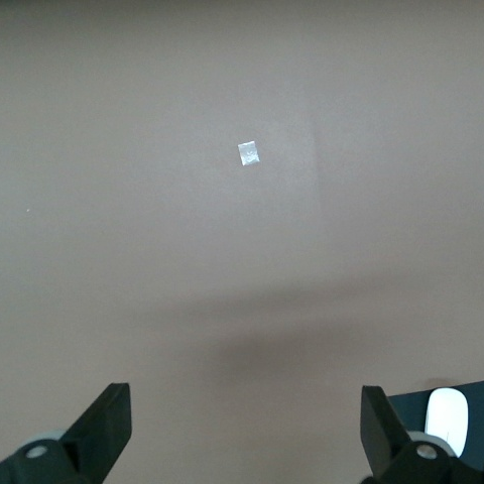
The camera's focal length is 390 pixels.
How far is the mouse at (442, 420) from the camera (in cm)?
55.6
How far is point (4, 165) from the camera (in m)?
0.545
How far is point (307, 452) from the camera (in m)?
0.586
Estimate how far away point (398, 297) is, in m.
0.565
